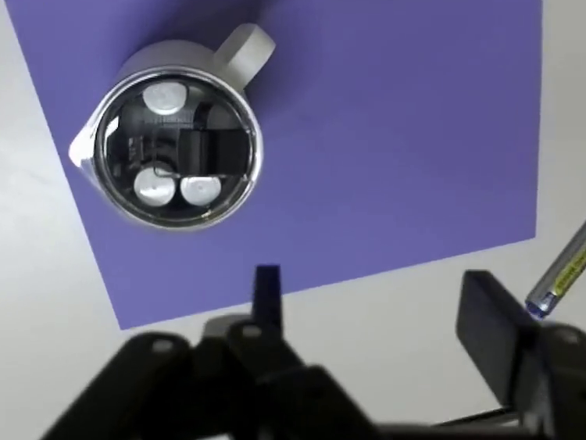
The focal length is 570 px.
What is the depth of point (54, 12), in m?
0.34
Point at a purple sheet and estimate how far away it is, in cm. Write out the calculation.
Position in the image: (394, 90)
Opposite edges: (55, 140), (537, 140)
Apparent size = 537 − 55 = 482 px
Actual size ≈ 33.5 cm
Depth = focal length × actual size ÷ apparent size = 570 × 33.5 ÷ 482 = 39.6 cm
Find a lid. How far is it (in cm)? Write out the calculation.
Position in the image: (176, 141)
Opposite edges: (95, 149), (258, 149)
Apparent size = 258 − 95 = 163 px
Actual size ≈ 8.0 cm
Depth = focal length × actual size ÷ apparent size = 570 × 8.0 ÷ 163 = 28.0 cm
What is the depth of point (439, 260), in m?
0.45
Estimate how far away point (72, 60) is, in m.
0.35
